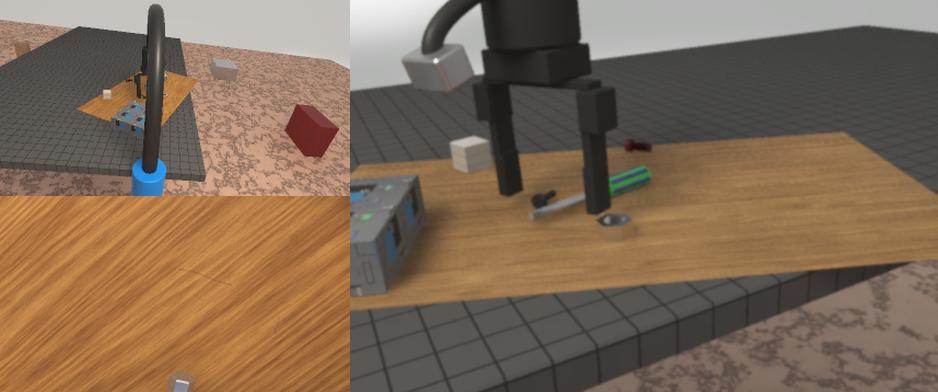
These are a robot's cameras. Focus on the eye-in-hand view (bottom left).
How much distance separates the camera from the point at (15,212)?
0.132 m

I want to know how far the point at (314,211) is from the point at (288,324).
0.036 m

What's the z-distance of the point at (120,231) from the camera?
0.133 m

